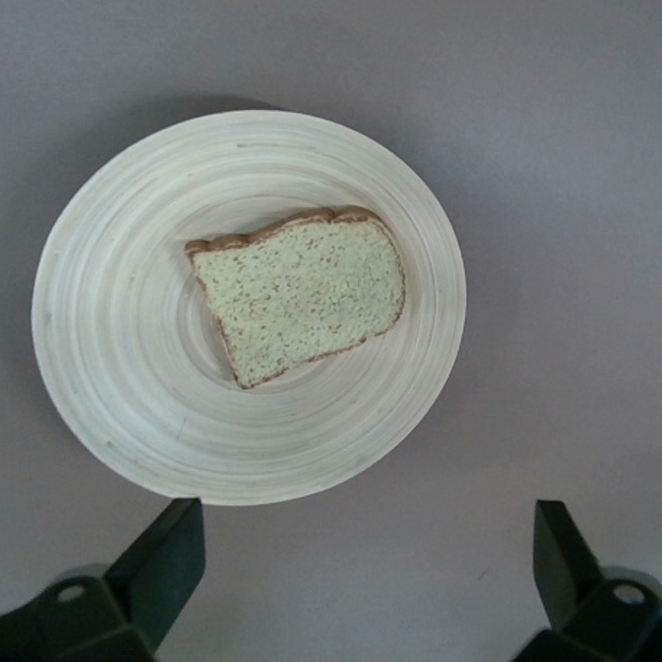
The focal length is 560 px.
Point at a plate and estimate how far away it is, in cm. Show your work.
Location: (136, 373)
Opposite edges: (32, 307), (464, 307)
Span in pixels = 464 − 32 = 432 px
Actual span ≈ 29.7 cm
Depth = focal length × actual span / span in pixels = 560 × 29.7 / 432 = 38.5 cm
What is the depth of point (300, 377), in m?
0.459
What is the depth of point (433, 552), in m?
0.617
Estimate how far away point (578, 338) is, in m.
0.569
